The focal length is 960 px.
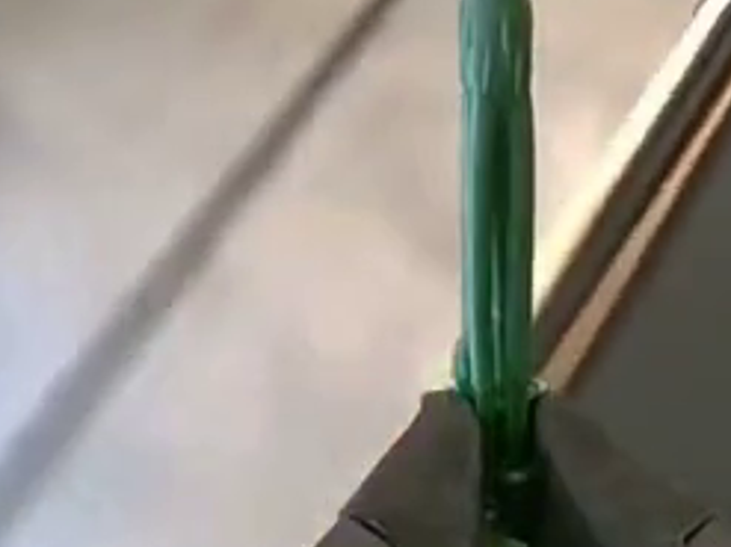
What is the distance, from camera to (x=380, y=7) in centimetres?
217.9

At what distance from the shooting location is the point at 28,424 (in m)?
1.95

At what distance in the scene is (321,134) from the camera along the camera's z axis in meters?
2.04

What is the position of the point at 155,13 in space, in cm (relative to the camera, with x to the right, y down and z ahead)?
(-55.7, -69.4, 258.7)

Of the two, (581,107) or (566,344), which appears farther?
(581,107)

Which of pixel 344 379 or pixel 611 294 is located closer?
pixel 611 294

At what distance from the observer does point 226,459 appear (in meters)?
1.68

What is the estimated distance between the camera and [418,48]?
2043 millimetres

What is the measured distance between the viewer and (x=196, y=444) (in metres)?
1.73

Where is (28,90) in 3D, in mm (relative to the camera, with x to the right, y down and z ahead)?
(-915, -499, 2656)

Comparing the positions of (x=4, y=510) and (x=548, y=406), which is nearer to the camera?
(x=548, y=406)

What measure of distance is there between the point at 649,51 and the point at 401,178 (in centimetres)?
52.1

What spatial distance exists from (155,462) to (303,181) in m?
0.63

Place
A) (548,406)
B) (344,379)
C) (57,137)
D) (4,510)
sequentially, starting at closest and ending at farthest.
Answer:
1. (548,406)
2. (344,379)
3. (4,510)
4. (57,137)

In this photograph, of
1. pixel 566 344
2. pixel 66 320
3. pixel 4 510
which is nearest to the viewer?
pixel 566 344

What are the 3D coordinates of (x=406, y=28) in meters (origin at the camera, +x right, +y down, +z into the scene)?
(0.092, -0.537, 2.100)

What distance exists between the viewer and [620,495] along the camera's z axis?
0.08 m

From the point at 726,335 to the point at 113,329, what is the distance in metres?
1.68

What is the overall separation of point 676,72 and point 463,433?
49.2cm

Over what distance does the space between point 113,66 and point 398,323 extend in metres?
1.28

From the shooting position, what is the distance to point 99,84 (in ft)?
8.27

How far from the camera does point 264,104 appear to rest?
7.113ft

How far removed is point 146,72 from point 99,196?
1.269 feet
